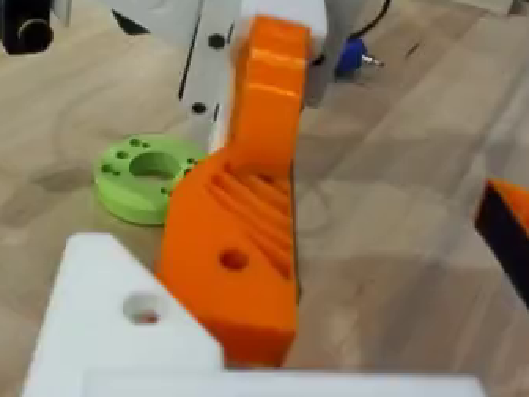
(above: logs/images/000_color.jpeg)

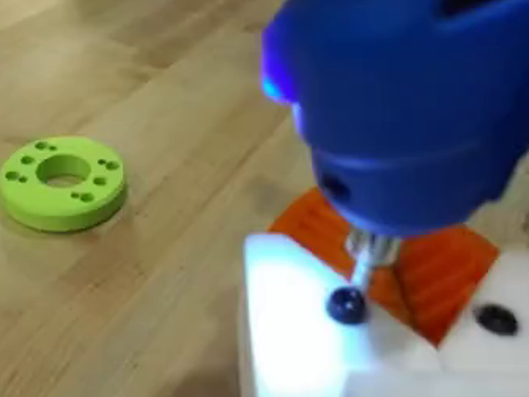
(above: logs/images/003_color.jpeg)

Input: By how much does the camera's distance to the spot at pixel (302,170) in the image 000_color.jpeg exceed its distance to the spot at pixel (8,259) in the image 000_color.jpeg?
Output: I'd say 11.2 cm.
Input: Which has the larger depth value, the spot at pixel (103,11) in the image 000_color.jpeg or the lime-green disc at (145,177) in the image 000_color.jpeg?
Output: My answer is the spot at pixel (103,11) in the image 000_color.jpeg.
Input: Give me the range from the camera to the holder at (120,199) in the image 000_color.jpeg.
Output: That's 39.7 cm.
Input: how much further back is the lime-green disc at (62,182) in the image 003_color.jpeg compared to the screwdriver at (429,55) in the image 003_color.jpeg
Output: Close to 32.3 cm.
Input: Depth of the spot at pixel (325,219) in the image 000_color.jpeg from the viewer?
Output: About 43.7 cm from the camera.
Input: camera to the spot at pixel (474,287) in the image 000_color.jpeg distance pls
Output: I'd estimate 40.3 cm.
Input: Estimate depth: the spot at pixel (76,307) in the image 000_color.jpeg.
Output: It's about 10.9 cm away.
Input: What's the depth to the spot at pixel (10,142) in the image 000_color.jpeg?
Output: Looks like 46.0 cm.
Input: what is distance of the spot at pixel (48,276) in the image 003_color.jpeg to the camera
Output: I'd estimate 35.3 cm.
